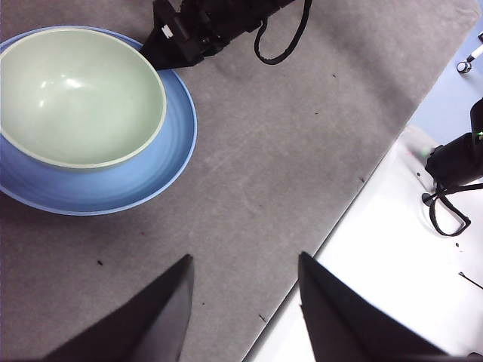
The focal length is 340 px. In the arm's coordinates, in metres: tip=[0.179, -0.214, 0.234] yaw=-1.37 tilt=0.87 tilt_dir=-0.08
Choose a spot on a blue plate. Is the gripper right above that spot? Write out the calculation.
Blue plate: pixel (46, 188)
Where the gripper would land: (174, 319)
Error right in the picture ≈ -0.117 m
Error up in the picture ≈ 0.096 m
Picture right, in the arm's axes = (cos(yaw), sin(yaw)) = (cos(-1.37), sin(-1.37)) = (0.199, -0.980)
Picture up, in the arm's axes = (-sin(yaw), cos(yaw)) = (0.980, 0.199)
Move = error right × picture right + error up × picture up = -0.117 × (0.199, -0.980) + 0.096 × (0.980, 0.199) = (0.071, 0.134) m
Goal = tip + move = (0.179, -0.214) + (0.071, 0.134) = (0.250, -0.080) m
Length of the move = √(0.071² + 0.134²) = 0.152 m
Lined up (within 0.02 m)? 0.152 ≥ 0.02, so no
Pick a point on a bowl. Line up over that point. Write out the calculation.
Bowl: pixel (84, 98)
Where the gripper would land: (174, 319)
Error right in the picture ≈ -0.108 m
Error up in the picture ≈ 0.197 m
Picture right, in the arm's axes = (cos(yaw), sin(yaw)) = (cos(-1.37), sin(-1.37)) = (0.199, -0.980)
Picture up, in the arm's axes = (-sin(yaw), cos(yaw)) = (0.980, 0.199)
Move = error right × picture right + error up × picture up = -0.108 × (0.199, -0.980) + 0.197 × (0.980, 0.199) = (0.172, 0.145) m
Goal = tip + move = (0.179, -0.214) + (0.172, 0.145) = (0.351, -0.069) m
Length of the move = √(0.172² + 0.145²) = 0.225 m
Lined up before the move (within 0.02 m)? 0.225 ≥ 0.02, so no
